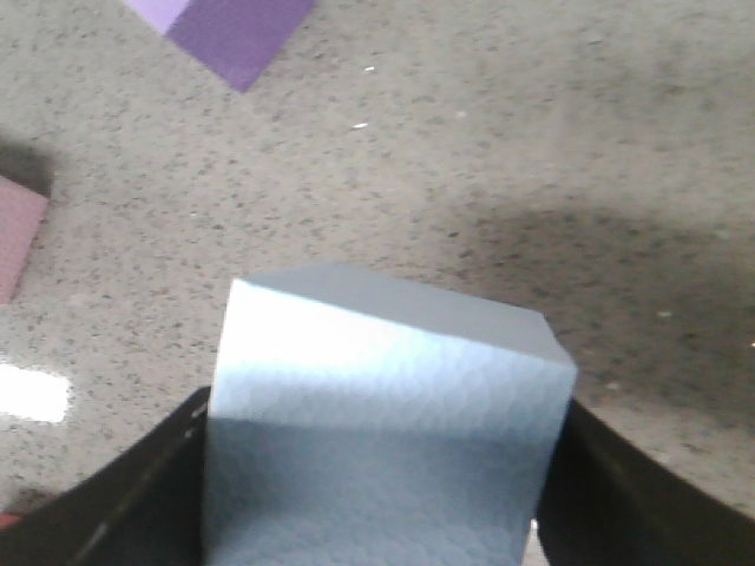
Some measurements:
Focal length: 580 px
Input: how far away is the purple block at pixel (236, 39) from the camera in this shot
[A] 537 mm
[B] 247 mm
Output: [B]
